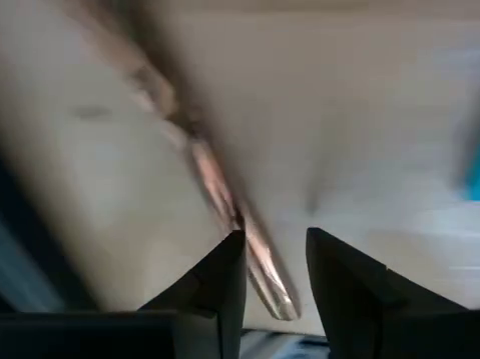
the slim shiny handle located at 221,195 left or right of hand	Left.
